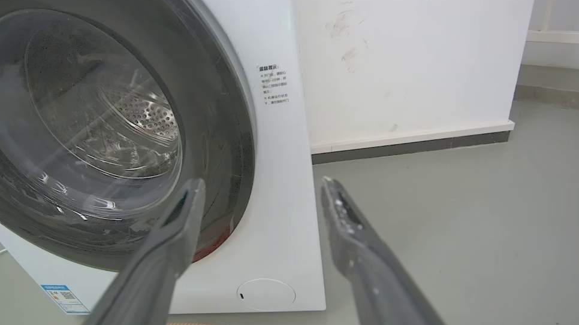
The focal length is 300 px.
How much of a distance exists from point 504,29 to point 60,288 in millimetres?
1311

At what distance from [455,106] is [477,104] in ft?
0.21

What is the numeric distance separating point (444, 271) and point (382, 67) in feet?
1.94

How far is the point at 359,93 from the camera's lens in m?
0.98

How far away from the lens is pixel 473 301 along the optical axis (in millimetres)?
615

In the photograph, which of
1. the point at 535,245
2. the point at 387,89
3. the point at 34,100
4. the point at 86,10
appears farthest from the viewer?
the point at 387,89

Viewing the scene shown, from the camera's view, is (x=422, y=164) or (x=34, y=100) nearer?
(x=34, y=100)

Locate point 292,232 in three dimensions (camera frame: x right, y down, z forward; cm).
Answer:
(0.4, 11.5, 48.8)

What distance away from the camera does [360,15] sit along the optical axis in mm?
855

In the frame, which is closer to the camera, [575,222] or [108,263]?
[108,263]

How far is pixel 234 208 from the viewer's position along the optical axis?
1.265ft

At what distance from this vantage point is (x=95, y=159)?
0.47 metres

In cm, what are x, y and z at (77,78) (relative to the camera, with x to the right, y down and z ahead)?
(-30.5, -12.2, 39.3)

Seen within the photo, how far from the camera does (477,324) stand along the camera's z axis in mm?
574

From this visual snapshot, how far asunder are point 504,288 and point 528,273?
0.231 feet

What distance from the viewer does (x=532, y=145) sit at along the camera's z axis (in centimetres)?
102.7

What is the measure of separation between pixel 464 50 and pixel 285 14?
31.00 inches

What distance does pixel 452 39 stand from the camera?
2.902ft

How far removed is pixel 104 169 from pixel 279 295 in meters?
0.41

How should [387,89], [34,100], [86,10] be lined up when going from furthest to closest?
[387,89], [34,100], [86,10]

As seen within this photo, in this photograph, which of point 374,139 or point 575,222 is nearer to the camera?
point 575,222

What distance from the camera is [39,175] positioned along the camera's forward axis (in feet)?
1.43

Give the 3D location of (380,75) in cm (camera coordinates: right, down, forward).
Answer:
(27.6, -26.8, 94.5)
